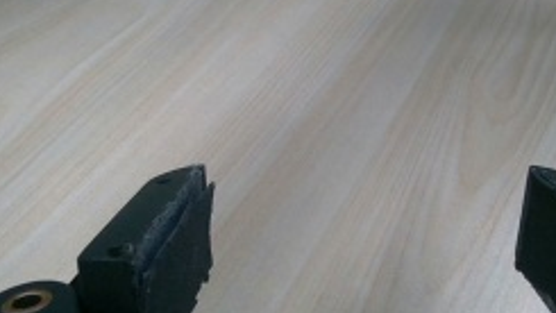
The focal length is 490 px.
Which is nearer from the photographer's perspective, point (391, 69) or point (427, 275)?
point (427, 275)

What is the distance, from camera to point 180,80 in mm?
206

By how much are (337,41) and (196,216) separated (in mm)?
150

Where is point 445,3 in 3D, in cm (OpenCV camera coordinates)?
(8.4, -7.6, 23.9)

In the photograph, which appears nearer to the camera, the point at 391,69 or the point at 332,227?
the point at 332,227

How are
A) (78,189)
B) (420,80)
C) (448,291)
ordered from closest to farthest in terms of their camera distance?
1. (448,291)
2. (78,189)
3. (420,80)

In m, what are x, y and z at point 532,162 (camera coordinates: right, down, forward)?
(0.098, 0.002, 0.181)

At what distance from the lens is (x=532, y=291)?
0.15m

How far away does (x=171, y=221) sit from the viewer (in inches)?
3.24

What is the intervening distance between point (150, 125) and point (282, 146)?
0.05 metres

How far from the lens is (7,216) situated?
168mm

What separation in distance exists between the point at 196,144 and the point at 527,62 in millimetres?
151

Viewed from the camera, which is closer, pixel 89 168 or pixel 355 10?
pixel 89 168

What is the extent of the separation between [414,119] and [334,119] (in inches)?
1.26

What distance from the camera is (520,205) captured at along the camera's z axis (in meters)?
0.17

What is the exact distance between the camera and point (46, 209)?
0.17 m

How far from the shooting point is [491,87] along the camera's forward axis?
0.20 metres

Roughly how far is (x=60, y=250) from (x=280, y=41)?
0.401 feet

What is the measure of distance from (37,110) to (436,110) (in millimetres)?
156

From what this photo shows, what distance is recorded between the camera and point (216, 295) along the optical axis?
15.1 cm

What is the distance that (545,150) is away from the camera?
0.18 meters

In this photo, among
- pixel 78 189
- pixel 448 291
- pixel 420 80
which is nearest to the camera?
pixel 448 291

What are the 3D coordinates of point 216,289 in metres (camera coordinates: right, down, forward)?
(-0.018, 0.041, 0.152)
